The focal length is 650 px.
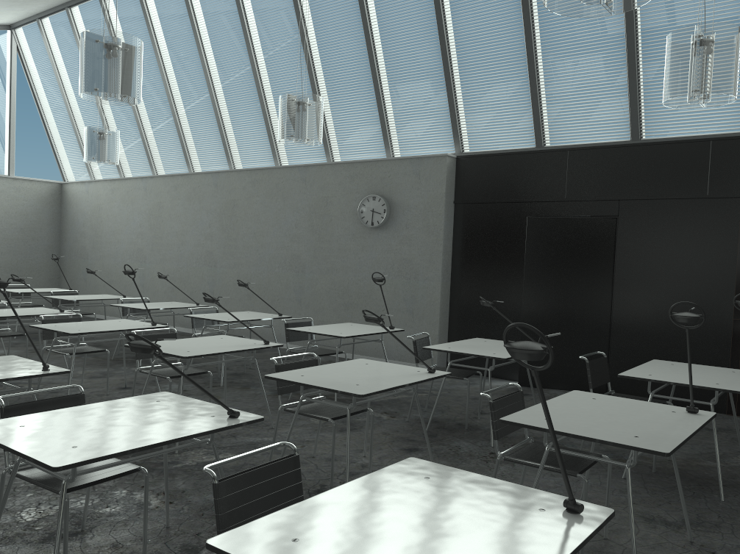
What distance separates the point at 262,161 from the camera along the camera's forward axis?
376 inches

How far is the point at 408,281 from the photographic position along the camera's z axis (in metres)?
7.79

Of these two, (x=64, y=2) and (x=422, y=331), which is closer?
(x=422, y=331)

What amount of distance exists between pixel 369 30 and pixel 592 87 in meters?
2.76

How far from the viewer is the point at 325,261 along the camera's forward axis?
8.58 meters

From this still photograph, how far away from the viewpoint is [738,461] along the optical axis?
179 inches

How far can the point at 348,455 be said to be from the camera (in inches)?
134

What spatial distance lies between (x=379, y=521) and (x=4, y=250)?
12223mm

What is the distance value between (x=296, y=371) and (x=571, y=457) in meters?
1.59

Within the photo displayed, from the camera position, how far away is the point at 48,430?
244 centimetres

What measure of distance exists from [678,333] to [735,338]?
483mm

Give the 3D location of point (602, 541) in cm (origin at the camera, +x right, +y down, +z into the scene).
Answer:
(114, 130, 319)

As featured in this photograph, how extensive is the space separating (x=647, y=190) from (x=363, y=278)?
11.3 ft

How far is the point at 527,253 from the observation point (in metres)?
6.86

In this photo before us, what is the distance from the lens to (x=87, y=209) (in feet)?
39.8

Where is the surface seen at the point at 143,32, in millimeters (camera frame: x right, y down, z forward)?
(-3521, -3795, 10129)

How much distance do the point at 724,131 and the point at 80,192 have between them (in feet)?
35.2

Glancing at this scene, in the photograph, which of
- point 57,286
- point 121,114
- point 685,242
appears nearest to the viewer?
point 685,242

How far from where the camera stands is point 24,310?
6.66 metres

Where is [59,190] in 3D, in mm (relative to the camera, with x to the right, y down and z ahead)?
(-6020, -1678, 12667)

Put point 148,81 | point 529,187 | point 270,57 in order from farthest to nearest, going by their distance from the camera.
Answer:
point 148,81 → point 270,57 → point 529,187

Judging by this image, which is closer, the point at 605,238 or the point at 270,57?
the point at 605,238
